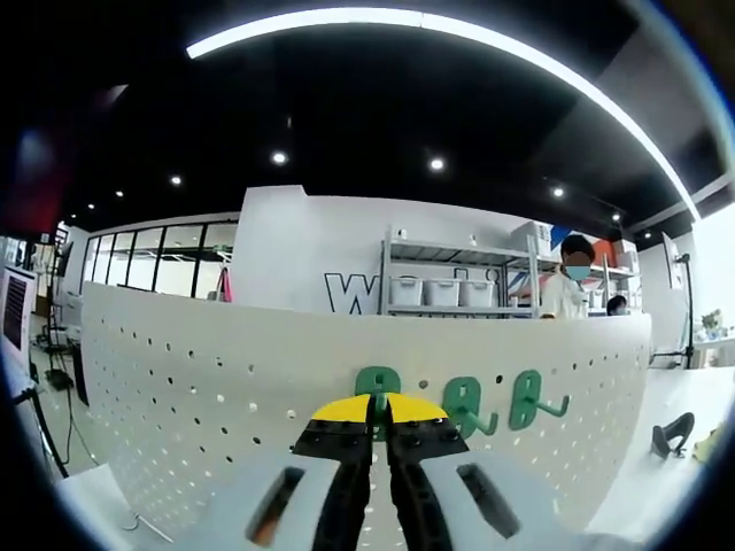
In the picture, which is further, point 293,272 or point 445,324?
point 293,272

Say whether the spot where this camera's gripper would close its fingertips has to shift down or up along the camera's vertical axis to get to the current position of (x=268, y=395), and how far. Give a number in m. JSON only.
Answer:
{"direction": "down", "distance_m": 0.019}

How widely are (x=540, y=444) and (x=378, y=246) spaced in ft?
8.54

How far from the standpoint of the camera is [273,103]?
1.69 meters

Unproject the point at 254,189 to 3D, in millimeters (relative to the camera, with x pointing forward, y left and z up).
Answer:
(2534, 1444, 1104)

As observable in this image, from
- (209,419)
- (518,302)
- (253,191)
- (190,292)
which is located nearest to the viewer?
(209,419)

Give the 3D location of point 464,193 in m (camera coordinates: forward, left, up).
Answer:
(2.736, -1.127, 1.094)

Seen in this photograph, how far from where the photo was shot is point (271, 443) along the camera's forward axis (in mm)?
120

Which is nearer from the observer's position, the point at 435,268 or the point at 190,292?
the point at 435,268

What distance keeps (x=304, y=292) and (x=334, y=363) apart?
2.51m

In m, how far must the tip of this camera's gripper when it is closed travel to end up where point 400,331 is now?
0.03

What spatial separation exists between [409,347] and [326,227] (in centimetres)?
266.6

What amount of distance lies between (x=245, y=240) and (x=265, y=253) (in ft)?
1.02

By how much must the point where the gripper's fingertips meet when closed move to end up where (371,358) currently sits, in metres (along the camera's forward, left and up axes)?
(0.007, -0.001, 0.007)

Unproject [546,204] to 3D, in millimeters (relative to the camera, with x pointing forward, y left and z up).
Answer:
(2653, -2411, 1071)

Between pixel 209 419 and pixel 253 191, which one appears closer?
pixel 209 419

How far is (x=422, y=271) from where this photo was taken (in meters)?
2.65

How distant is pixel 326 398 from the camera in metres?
0.13

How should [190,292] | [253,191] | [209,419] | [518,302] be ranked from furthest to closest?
[190,292]
[253,191]
[518,302]
[209,419]

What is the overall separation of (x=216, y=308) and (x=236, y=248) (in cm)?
272.0

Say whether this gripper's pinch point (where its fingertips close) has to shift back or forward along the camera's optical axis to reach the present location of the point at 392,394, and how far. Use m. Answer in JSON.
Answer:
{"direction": "back", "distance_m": 0.020}

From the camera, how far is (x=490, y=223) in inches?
110.18

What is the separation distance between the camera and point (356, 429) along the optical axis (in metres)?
0.07

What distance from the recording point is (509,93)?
1403 mm

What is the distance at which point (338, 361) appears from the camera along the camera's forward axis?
131 mm

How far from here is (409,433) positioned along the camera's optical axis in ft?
0.23

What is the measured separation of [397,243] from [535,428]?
200.6 cm
